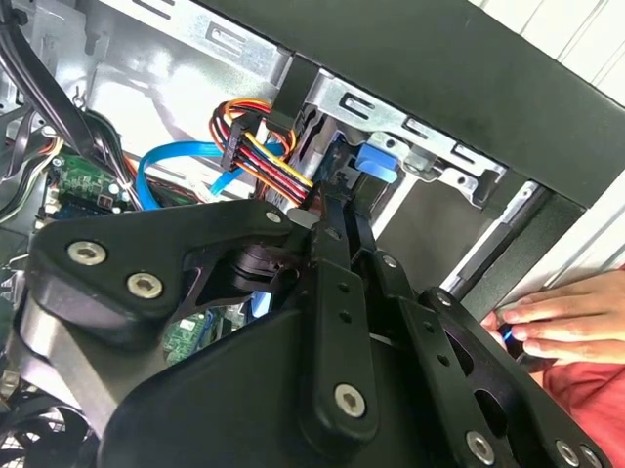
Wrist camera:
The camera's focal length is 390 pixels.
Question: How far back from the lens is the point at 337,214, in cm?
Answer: 13.9 cm

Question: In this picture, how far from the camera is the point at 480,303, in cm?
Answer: 17.7 cm

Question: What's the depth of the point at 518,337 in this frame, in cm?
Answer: 40.0 cm

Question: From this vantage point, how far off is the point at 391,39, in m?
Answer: 0.118 m

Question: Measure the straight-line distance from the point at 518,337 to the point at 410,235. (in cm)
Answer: 23.0 cm

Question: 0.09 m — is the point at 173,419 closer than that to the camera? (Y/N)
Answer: Y

